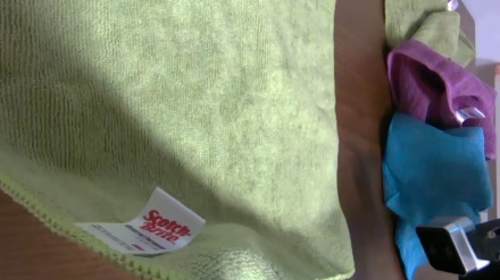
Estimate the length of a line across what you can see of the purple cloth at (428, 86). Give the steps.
True size ≈ 13.3 cm
Edges: (387, 64), (493, 121)
Size in the image = √((493 - 387)² + (121 - 64)²) = 120 px
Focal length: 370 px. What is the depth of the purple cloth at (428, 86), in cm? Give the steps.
Depth = focal length · true size / size in the image = 370 · 13.3 / 120 = 41.0 cm
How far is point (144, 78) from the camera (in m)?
0.193
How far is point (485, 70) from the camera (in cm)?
113.8
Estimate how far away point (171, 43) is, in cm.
20.6
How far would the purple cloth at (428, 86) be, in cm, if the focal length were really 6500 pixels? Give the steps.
Depth = focal length · true size / size in the image = 6500 · 13.3 / 120 = 720.4 cm
